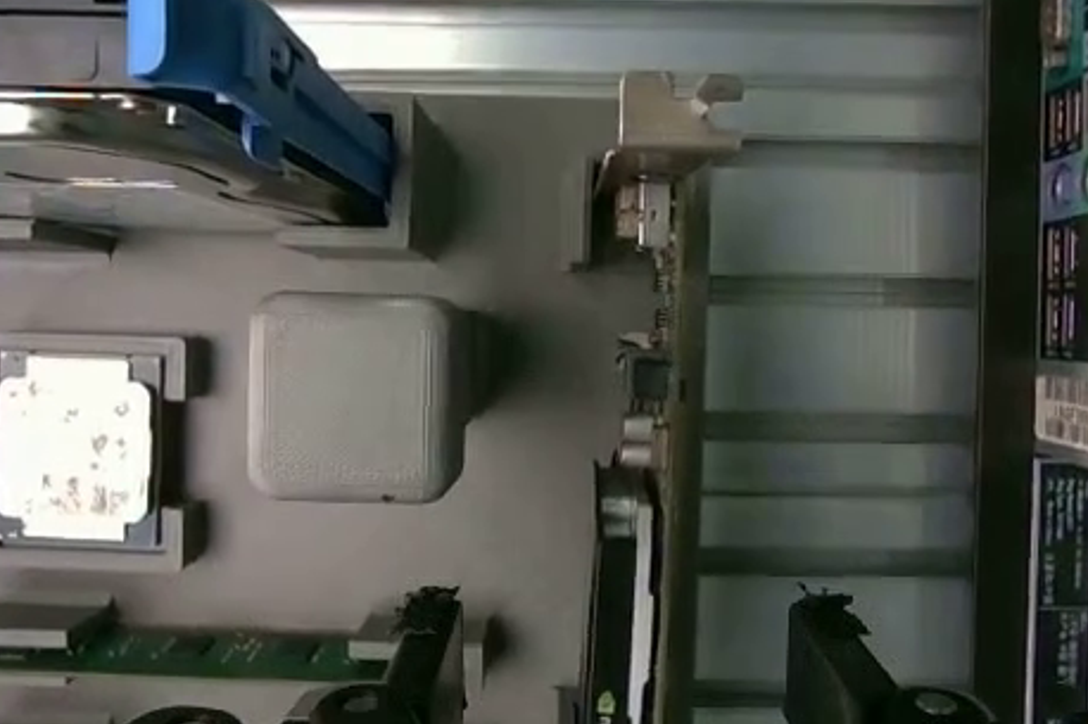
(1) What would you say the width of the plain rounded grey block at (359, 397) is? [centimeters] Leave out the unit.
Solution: 3.1
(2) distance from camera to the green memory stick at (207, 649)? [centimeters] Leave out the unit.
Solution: 25.5
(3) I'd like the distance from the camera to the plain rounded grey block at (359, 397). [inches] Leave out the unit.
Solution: 5.0
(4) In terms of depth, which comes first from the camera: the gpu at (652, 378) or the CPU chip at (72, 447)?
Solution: gpu
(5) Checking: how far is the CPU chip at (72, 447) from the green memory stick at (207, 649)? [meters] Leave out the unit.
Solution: 0.066
